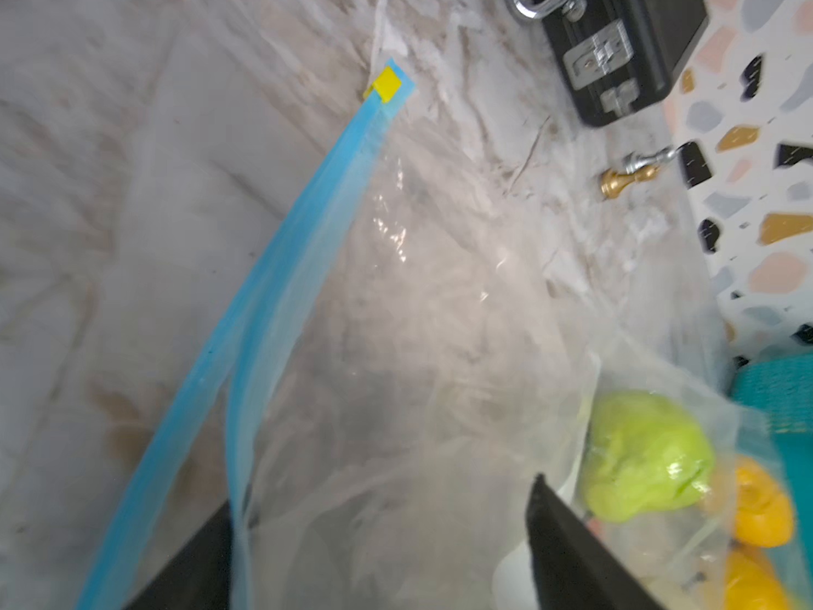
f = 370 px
Suppose the picture is rotated 360 degrees. Which side of the gripper would the green pear near <645, 461> then be on, right or left?
right
A cursor meant for the green pear near <645, 461> was placed on the small yellow slider near <387, 84> by mistake. Which direction, as seen in this photo, corrects it: left or right?
right
Ranking the objects by how close they appear to the image's bottom edge, closest first, does the small yellow slider near <387, 84> rank above the green pear near <645, 461>?
no
